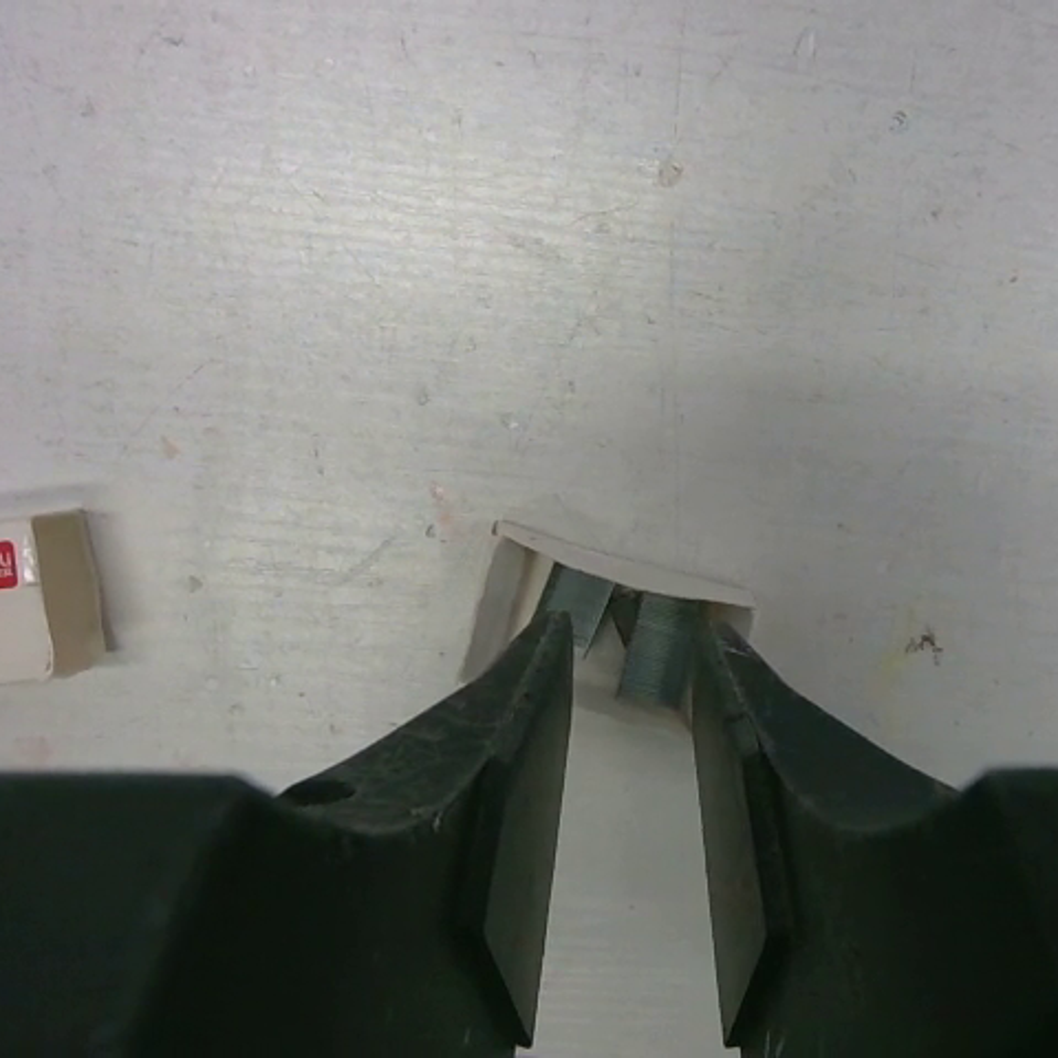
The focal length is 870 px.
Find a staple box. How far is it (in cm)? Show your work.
Location: (14, 596)
Opposite edges: (8, 519), (30, 683)
Size in the image = √((30 − 8)² + (683 − 519)²) = 165 px
Real size ≈ 3.0 cm
Depth = focal length × real size / size in the image = 870 × 3.0 / 165 = 15.8 cm
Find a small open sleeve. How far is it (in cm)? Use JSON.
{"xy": [609, 565], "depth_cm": 17.1}
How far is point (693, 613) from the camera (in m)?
0.172
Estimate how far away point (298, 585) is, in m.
0.172
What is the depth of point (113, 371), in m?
0.163
